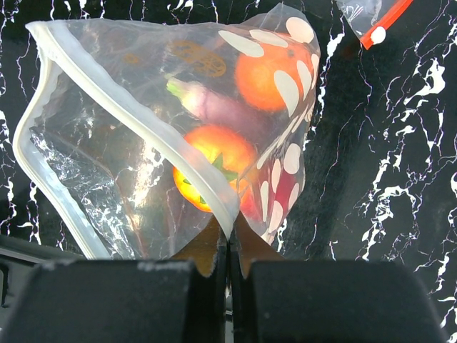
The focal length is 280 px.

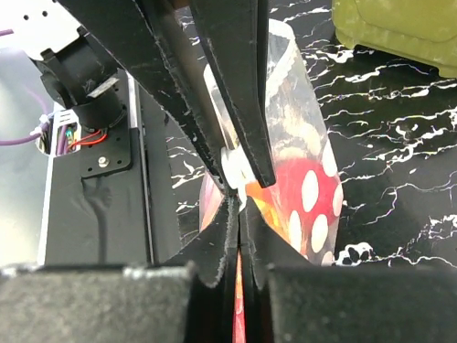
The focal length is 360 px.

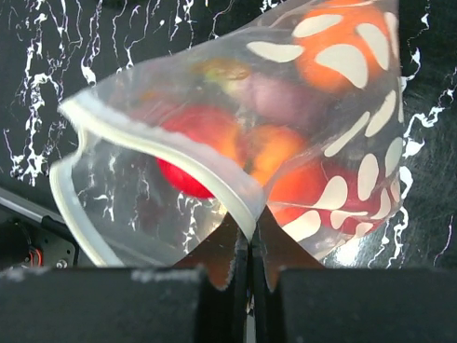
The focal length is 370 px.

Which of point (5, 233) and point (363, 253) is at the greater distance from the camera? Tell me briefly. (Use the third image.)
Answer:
For point (5, 233) versus point (363, 253), the deeper object is point (5, 233).
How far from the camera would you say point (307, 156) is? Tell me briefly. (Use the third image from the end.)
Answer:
Point (307, 156) is at a depth of 35.3 cm.
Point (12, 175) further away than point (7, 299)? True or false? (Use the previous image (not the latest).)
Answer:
true
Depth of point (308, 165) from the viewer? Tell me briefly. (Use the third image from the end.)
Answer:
The distance between the lens and point (308, 165) is 35.6 cm.
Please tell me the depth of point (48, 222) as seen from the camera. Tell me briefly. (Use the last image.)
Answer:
The z-distance from the camera to point (48, 222) is 52.7 cm.
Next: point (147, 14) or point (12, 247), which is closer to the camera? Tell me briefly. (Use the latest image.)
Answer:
Of point (12, 247) and point (147, 14), the one nearer the lens is point (147, 14).
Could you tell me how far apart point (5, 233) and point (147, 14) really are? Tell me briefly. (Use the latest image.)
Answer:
Going straight from point (5, 233) to point (147, 14) covers 34.4 cm.
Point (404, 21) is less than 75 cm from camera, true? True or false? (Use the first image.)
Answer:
true
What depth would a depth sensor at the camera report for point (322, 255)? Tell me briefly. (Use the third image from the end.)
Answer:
Point (322, 255) has a depth from the camera of 38.1 cm.
